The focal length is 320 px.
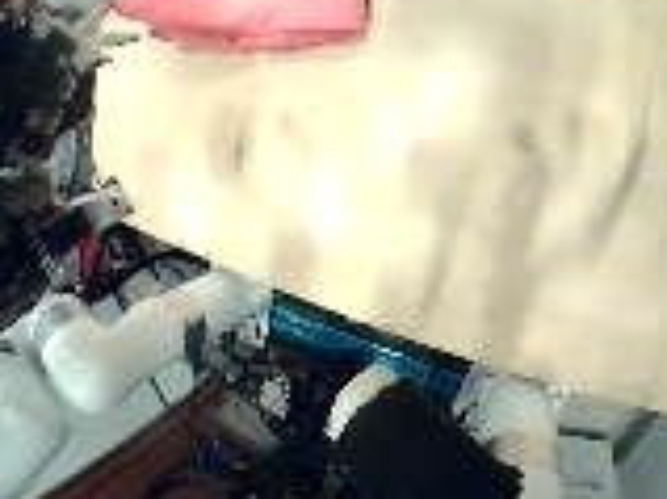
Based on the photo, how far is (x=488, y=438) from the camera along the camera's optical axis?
287 mm

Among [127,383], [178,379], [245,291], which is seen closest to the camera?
[127,383]

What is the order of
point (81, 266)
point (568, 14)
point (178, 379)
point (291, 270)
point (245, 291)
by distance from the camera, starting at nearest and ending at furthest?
point (568, 14)
point (291, 270)
point (245, 291)
point (81, 266)
point (178, 379)

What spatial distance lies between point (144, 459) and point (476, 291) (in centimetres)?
163.8

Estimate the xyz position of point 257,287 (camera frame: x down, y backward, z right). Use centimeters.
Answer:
(6.2, -50.2, -12.2)

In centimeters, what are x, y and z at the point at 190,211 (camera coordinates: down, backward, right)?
(-6.0, -48.3, -23.3)

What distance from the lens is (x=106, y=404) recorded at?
0.940ft

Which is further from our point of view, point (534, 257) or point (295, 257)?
point (295, 257)

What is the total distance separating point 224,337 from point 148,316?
0.206 meters

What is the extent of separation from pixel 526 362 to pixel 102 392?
47.3 cm

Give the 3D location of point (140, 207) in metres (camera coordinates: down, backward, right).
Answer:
(-0.079, -0.548, -0.376)

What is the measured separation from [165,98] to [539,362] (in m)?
0.645

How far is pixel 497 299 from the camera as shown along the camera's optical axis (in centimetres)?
31.8

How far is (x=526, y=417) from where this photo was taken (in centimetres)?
28.8

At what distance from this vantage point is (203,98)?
0.409 meters

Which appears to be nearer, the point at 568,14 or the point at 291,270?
the point at 568,14

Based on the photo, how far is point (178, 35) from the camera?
33.7cm

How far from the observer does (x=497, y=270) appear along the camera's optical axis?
0.310m

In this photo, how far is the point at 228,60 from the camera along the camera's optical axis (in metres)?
0.374

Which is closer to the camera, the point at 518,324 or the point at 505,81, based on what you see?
the point at 505,81

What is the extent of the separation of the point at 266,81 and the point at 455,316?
363 millimetres

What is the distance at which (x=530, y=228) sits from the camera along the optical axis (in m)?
0.284

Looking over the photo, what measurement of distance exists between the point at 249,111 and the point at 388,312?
1.025 ft
